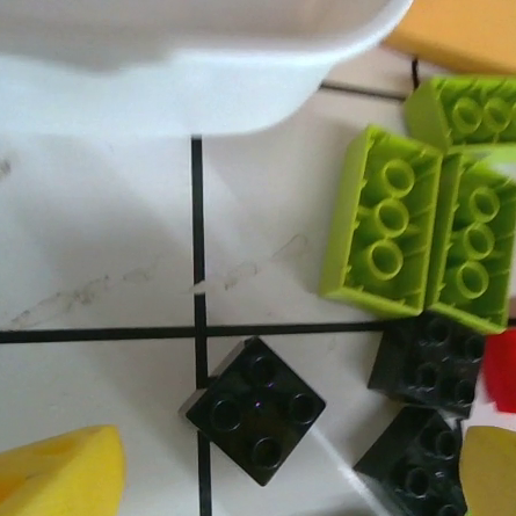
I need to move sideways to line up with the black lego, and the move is 0.9 cm to the left.
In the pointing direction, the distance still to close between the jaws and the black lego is 3.5 cm.
